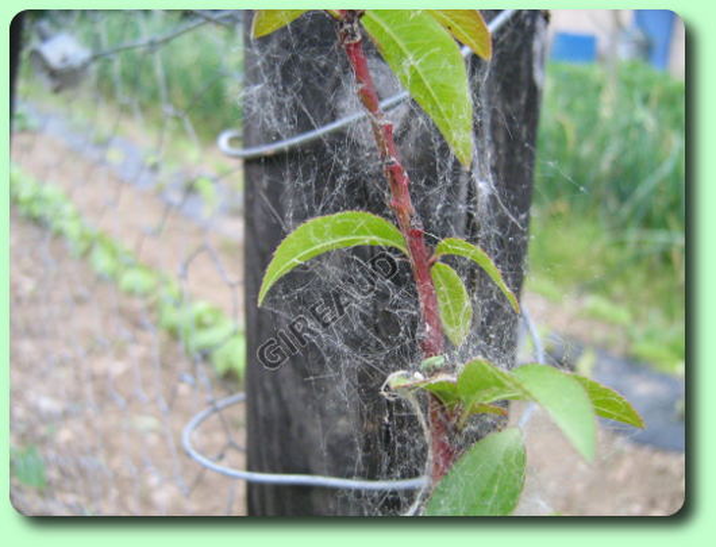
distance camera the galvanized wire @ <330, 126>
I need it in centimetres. From the lens, the galvanized wire @ <330, 126> is about 39.2 cm away.
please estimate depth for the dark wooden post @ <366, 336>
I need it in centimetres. The dark wooden post @ <366, 336> is at a depth of 39.1 cm.
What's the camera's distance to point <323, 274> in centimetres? Point <323, 274> has a depth from the camera of 39.2 cm.
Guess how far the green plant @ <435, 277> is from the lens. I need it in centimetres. From the lens, the green plant @ <435, 277> is about 35.9 cm away.
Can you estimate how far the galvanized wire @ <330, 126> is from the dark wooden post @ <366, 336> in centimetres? Going straight from the dark wooden post @ <366, 336> to the galvanized wire @ <330, 126> covers 7.3 cm.
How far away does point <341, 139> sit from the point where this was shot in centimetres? The range from the camera to point <341, 139> is 39.8 cm.
